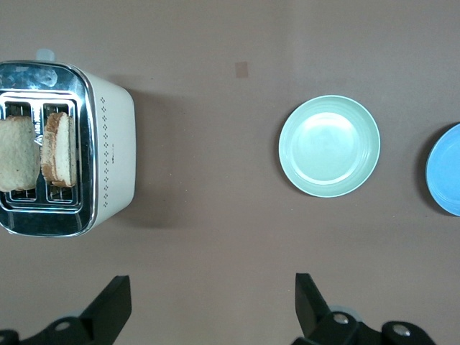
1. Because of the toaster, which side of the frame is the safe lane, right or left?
Right
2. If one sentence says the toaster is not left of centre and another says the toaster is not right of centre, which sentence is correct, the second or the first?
The second
